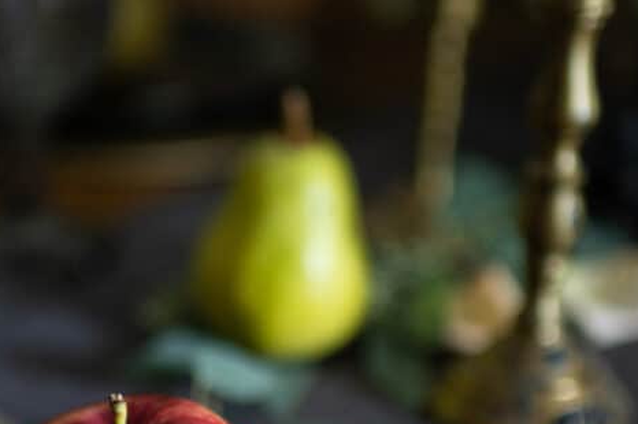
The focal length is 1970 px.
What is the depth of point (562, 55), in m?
0.644
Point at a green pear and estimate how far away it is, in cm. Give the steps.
Position in the image: (288, 248)
Edges: (273, 354), (304, 96)
Apparent size = sqrt((304 - 273)^2 + (354 - 96)^2) = 260 px
Actual size: about 9.6 cm
Depth = focal length * actual size / apparent size = 1970 * 9.6 / 260 = 72.7 cm
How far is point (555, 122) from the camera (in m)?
0.649
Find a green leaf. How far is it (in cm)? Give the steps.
Position in the image: (222, 369)
Edges: (141, 348), (304, 393)
Apparent size = sqrt((304 - 141)^2 + (393 - 348)^2) = 169 px
Actual size: about 6.1 cm
Depth = focal length * actual size / apparent size = 1970 * 6.1 / 169 = 71.1 cm
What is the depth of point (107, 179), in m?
0.912
